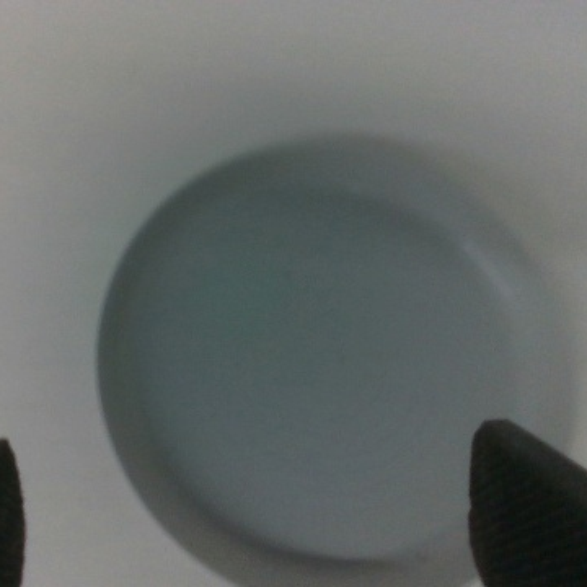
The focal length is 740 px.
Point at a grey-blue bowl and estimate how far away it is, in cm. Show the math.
Location: (318, 353)
Endpoints: (97, 361), (571, 361)
Apparent span = 571 - 97 = 474 px
Actual span ≈ 19.5 cm
Depth = focal length · actual span / apparent span = 740 · 19.5 / 474 = 30.4 cm
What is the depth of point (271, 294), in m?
0.30
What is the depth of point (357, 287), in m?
0.31
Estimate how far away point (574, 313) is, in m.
0.32
